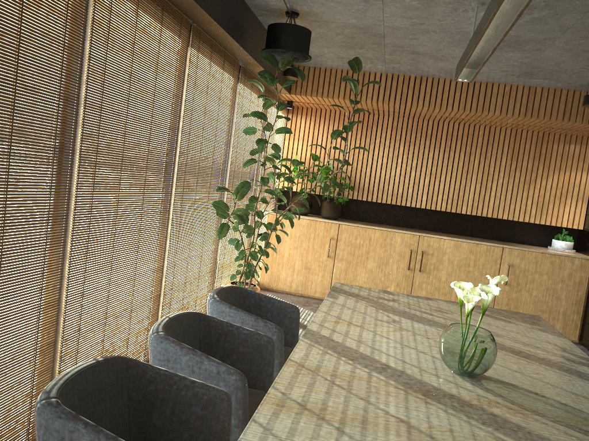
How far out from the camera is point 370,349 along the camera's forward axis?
2.91m

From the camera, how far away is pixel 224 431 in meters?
2.31

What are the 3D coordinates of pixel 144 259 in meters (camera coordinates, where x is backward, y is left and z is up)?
(-4.17, 1.23, -0.32)

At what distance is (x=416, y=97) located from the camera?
716 centimetres

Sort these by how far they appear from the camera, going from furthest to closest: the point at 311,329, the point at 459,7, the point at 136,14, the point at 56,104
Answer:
the point at 459,7
the point at 136,14
the point at 311,329
the point at 56,104

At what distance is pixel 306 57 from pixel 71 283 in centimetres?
317

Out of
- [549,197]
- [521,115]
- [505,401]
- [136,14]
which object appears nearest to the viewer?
[505,401]

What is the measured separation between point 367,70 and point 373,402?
230 inches

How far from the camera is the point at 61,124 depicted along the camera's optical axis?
9.98 ft

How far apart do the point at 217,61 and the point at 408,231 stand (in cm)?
412

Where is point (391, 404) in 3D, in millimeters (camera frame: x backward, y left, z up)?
(-2189, -418, -791)

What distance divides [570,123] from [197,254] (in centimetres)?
527

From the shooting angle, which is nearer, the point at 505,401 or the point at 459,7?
the point at 505,401

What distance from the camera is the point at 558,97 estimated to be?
683 cm

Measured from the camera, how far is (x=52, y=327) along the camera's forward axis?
3.10 metres

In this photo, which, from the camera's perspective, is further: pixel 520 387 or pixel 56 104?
pixel 56 104

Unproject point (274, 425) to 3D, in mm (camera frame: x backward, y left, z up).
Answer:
(-1869, 73, -753)

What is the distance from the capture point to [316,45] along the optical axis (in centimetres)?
623

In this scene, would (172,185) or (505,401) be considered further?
(172,185)

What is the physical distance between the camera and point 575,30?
4.62 m

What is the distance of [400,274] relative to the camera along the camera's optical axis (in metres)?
7.86

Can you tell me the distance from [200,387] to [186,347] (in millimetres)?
379

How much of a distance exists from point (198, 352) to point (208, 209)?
3.00 m
